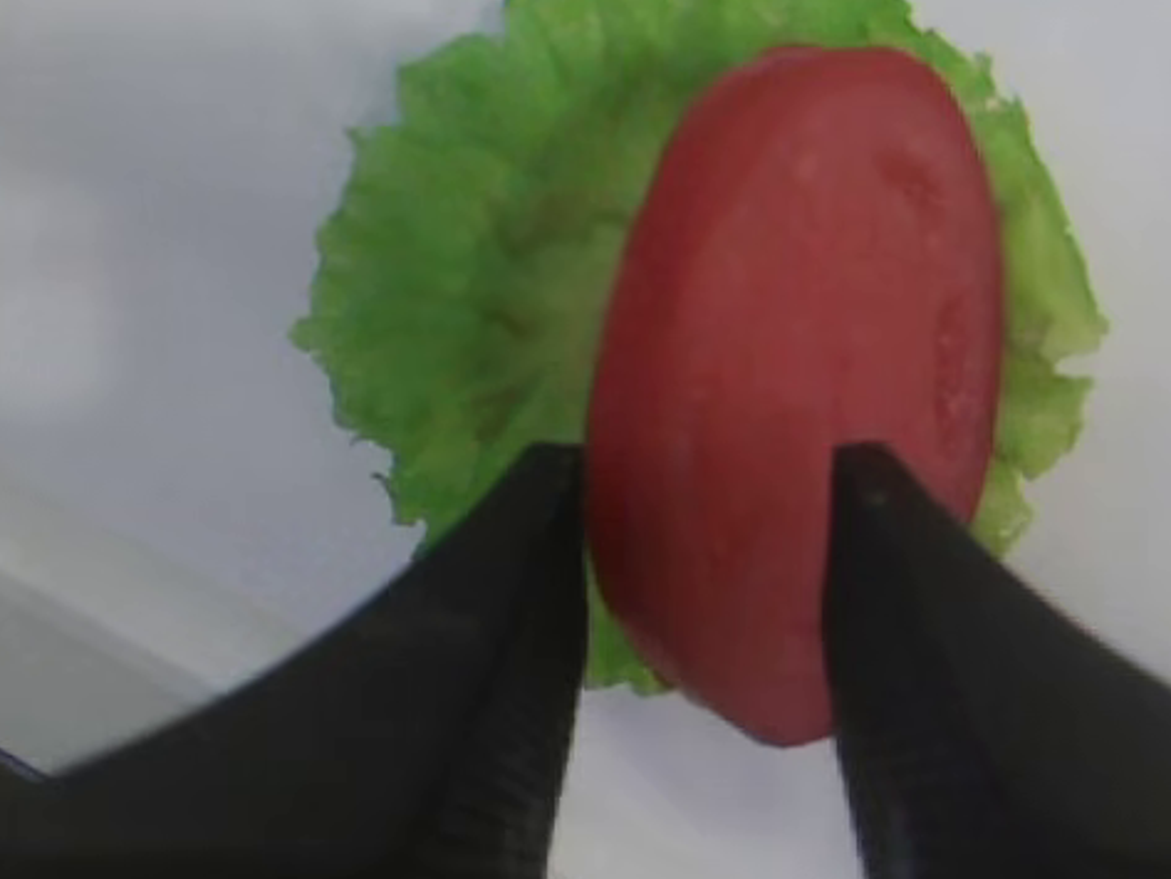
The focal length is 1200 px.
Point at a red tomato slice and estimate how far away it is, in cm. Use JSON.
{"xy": [803, 372], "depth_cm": 11.7}
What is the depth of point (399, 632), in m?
0.081
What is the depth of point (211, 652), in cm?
23.3
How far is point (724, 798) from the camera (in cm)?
21.7
